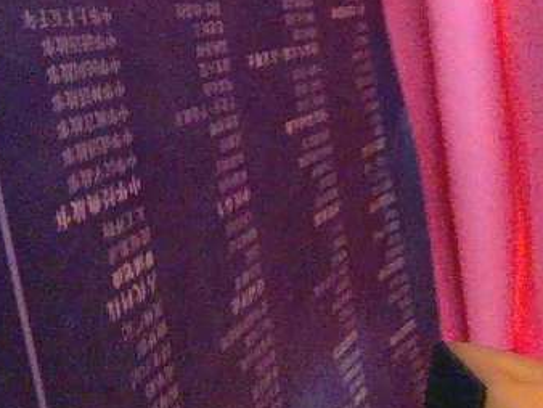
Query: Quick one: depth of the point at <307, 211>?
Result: 11.5 centimeters
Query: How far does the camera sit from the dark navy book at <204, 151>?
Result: 9.0 centimeters
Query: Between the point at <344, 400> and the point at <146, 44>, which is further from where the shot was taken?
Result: the point at <344, 400>
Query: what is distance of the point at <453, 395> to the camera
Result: 9.0 centimeters
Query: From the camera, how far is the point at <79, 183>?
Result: 6.9 centimeters
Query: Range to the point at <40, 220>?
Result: 6.5 centimeters
